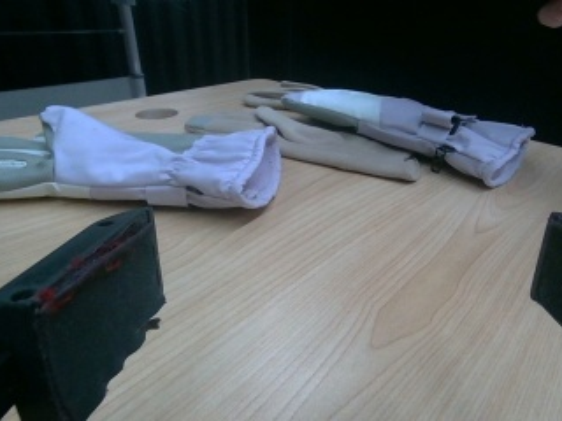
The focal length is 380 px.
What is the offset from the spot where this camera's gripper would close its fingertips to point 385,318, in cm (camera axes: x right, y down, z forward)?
(3.2, 4.4, 6.7)

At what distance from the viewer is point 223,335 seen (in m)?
0.17

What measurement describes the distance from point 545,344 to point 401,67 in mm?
548

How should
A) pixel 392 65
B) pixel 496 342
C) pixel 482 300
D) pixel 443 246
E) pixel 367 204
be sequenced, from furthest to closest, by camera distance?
pixel 392 65, pixel 367 204, pixel 443 246, pixel 482 300, pixel 496 342

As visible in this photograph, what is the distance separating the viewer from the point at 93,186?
26.2 cm

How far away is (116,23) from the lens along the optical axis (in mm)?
920

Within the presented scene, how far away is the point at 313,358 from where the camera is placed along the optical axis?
6.31 inches

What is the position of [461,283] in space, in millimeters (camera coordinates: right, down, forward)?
(98, 40, 200)

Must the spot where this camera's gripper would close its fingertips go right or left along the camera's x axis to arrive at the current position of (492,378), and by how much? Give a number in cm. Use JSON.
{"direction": "right", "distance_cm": 6.8}

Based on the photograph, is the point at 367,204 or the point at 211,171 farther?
the point at 367,204

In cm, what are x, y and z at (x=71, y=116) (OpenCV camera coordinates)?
(-15.8, -7.1, 30.1)

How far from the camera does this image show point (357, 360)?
158mm

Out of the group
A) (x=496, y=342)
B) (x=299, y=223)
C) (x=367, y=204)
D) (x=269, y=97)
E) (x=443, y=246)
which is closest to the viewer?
(x=496, y=342)

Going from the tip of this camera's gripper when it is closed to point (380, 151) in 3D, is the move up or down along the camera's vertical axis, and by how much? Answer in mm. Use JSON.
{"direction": "up", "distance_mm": 61}

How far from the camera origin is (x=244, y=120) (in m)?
0.41

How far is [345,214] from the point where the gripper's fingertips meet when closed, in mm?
155

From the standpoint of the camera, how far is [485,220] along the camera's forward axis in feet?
0.85

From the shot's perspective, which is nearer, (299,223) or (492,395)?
(492,395)

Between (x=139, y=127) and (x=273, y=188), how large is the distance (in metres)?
0.23

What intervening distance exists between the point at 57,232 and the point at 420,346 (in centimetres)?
22.0

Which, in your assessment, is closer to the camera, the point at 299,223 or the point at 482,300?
the point at 482,300

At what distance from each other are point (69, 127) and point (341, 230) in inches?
8.39

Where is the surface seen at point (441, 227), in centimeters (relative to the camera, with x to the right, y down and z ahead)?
(10.9, 1.1, 24.9)

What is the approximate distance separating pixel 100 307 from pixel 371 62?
2.225ft

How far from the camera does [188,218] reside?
26.1cm

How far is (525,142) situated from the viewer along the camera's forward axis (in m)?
0.32

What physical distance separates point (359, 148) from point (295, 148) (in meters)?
0.06
